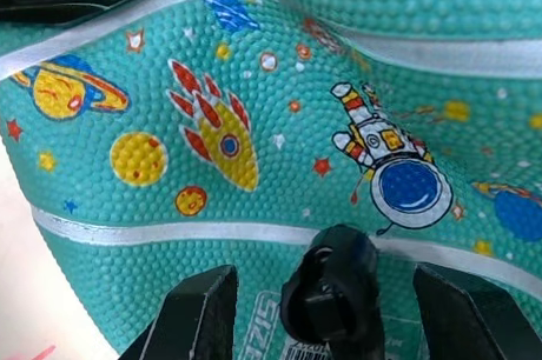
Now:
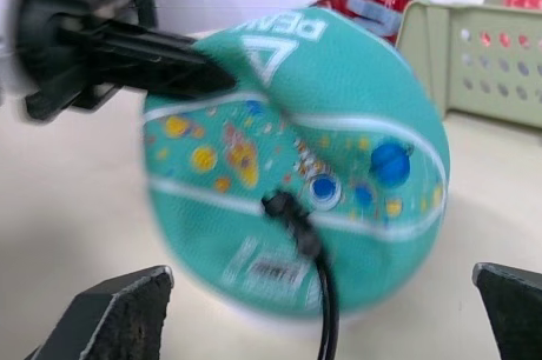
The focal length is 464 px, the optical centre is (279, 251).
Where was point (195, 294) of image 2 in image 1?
hidden
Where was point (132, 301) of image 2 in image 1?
on the gripper
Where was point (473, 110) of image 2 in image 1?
out of view
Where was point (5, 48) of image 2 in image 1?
out of view
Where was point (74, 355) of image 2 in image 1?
on the gripper
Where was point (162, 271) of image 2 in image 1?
on the gripper
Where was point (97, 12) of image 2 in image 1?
out of view
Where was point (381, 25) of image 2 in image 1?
out of view
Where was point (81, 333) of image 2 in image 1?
on the gripper
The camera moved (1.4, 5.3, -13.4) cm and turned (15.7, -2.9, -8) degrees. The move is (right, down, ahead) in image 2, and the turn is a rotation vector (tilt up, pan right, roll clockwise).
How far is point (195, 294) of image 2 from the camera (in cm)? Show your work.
Match in image 1: hidden, so can't triangulate
Depth ~ 30.2 cm
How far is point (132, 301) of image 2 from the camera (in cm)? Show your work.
Match in image 1: it moves with the camera, so can't triangulate
Depth ~ 7.8 cm
